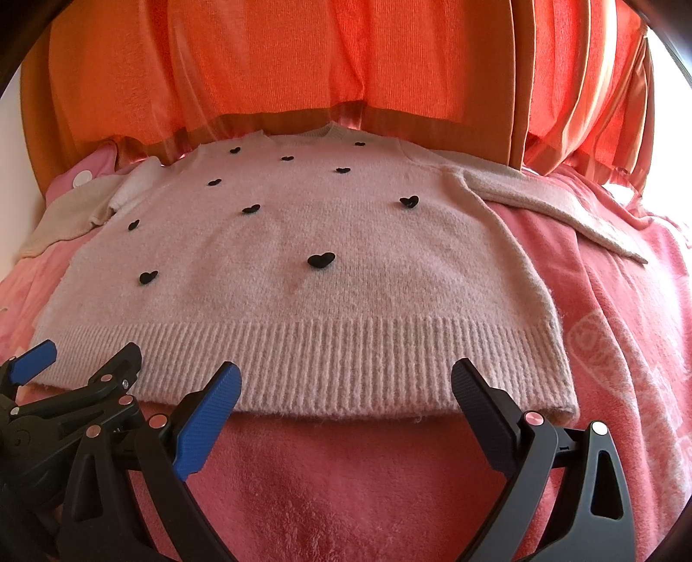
From the camera, how far is the pale pink sweater at pixel <281, 260> (m)? Return JSON. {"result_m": 0.197}
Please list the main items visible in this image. Sweater, blanket, curtains, robotic grippers
checking depth order, the pink blanket at pixel <346, 476> or pixel <170, 377> nearer the camera? Return JSON. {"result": "pink blanket at pixel <346, 476>"}
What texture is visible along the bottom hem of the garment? The bottom hem has a vertically ribbed knit texture.
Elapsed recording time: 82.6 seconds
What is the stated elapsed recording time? 82.6 seconds
Answer this for the image: pixel <351, 408> closer to the camera than pixel <360, 486>? Return JSON. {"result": false}
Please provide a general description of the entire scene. A pale pink knitted top is laid out flat on a reddish-pink blanket, with its sleeves extending to either side. Bright orange and red curtains hang behind it, and black gripper jaws with blue pads are visible in the foreground.
